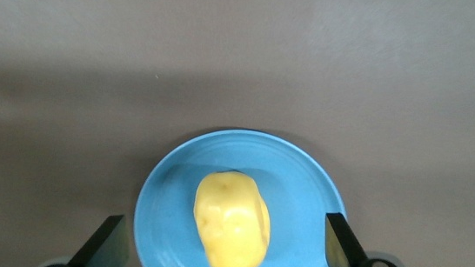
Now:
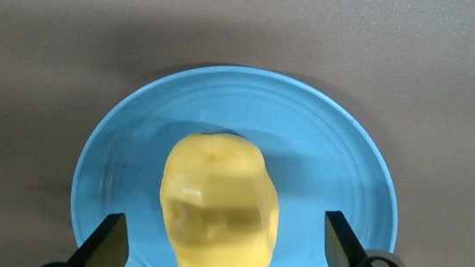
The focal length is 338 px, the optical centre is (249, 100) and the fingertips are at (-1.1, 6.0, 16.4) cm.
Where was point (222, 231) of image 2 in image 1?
[233, 232]
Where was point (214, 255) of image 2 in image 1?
[229, 247]
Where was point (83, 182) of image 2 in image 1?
[143, 209]
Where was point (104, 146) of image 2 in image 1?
[155, 185]
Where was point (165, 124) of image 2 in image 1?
[194, 168]
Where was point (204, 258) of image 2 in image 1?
[224, 250]
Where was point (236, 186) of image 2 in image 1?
[241, 204]
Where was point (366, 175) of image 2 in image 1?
[326, 197]
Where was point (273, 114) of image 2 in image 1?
[262, 157]
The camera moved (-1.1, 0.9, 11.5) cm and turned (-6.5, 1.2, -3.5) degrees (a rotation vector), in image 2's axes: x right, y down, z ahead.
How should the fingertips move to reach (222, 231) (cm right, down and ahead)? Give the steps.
In image 1: (233, 232)
Lens distortion: small
Corrected for the turn = (233, 232) rotated by (6.5, -1.2, 3.5) degrees = (220, 188)
Parallax in y = 188 − 231 = -43 px
Pixels from centre = 188 − 100 = 88 px
Depth = (focal length × move down − pixels from centre × move ahead) ÷ parallax = (338 × 0.9 − 88 × 11.5) ÷ (-43) = (304.2 − 1012) ÷ (-43) = -707.8 ÷ (-43) = 16.5 cm
Right of the camera = (x − centre x) × depth ÷ focal length = (222 − 249) × 16.5 ÷ 338 = -1.3 cm
Down from the camera = (y − centre y) × depth ÷ focal length = (231 − 100) × 16.5 ÷ 338 = 6.4 cm
Offset = (right, down, depth) − fingertips = (-1.3, 6.4, 16.5) − (-1.1, 6.0, 16.4) = (-0.2, 0.4, 0.1) cm
Would the fingertips close on that exact spot? yes
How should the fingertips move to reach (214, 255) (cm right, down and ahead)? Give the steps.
In image 1: (229, 247)
Lens distortion: small
Corrected for the turn = (229, 247) rotated by (6.5, -1.2, 3.5) degrees = (215, 202)
Parallax in y = 202 − 255 = -53 px
Pixels from centre = 202 − 100 = 102 px
Depth = (focal length × move down − pixels from centre × move ahead) ÷ parallax = (338 × 0.9 − 102 × 11.5) ÷ (-53) = (304.2 − 1173) ÷ (-53) = -868.8 ÷ (-53) = 16.4 cm
Right of the camera = (x − centre x) × depth ÷ focal length = (214 − 249) × 16.4 ÷ 338 = -1.7 cm
Down from the camera = (y − centre y) × depth ÷ focal length = (255 − 100) × 16.4 ÷ 338 = 7.5 cm
Offset = (right, down, depth) − fingertips = (-1.7, 7.5, 16.4) − (-1.1, 6.0, 16.4) = (-0.6, 1.5, 0.0) cm
Would the fingertips close on that exact spot? maybe
